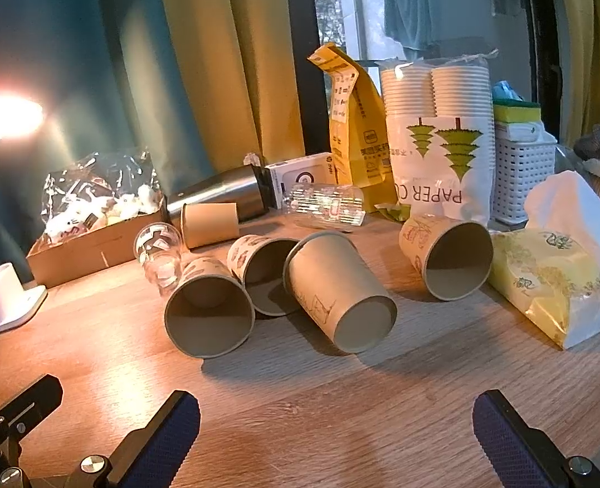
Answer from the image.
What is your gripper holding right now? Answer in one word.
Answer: Nothing
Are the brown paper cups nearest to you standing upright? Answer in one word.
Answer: No
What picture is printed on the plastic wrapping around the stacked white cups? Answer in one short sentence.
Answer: It has green trees printed on it.
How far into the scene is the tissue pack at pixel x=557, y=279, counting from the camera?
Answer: 20.8 centimeters.
